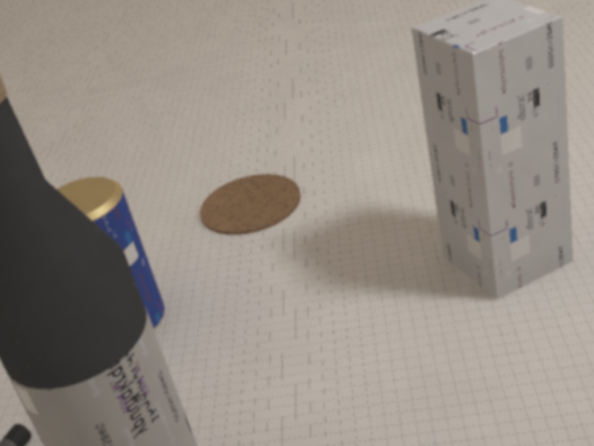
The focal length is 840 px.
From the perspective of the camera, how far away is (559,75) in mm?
545

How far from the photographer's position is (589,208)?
0.681 m

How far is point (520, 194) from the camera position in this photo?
0.577 m

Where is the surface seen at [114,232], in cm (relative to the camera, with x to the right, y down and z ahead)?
(-13.3, 0.7, 60.2)

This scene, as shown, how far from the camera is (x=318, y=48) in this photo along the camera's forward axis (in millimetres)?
1074

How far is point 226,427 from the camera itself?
1.843 ft

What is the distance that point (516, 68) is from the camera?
52.7 cm

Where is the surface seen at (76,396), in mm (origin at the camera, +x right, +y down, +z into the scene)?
(-106, 83, 400)

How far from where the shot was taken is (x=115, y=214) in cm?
60.0

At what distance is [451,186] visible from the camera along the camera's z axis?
604 mm

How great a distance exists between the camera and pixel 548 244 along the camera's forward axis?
2.005 ft

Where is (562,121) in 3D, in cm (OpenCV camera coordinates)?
(17.7, -6.8, 56.4)
